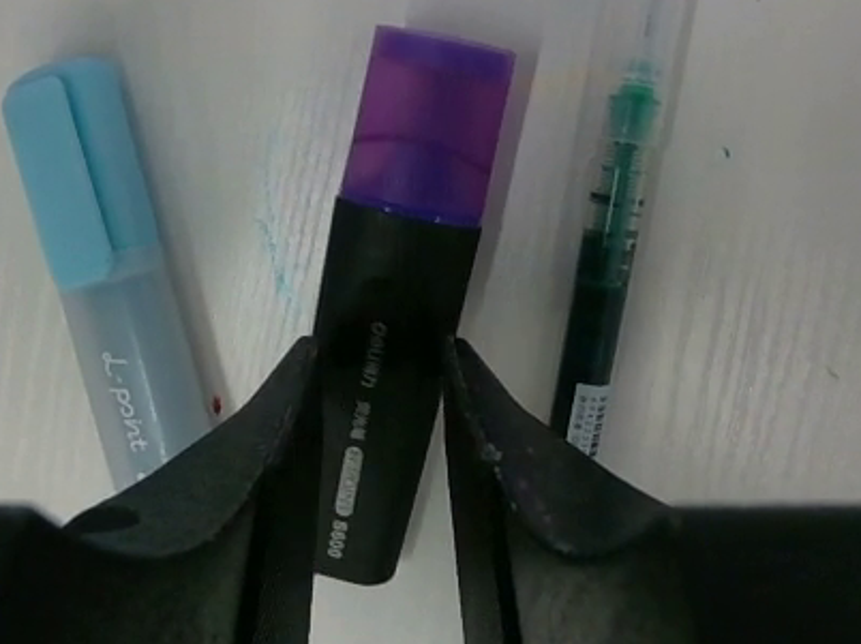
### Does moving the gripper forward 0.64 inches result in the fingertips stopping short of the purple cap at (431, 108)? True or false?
true

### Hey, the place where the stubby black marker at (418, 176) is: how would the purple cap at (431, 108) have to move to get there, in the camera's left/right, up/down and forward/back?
0.1 inches to the left; 0.5 inches down; 0.0 inches forward

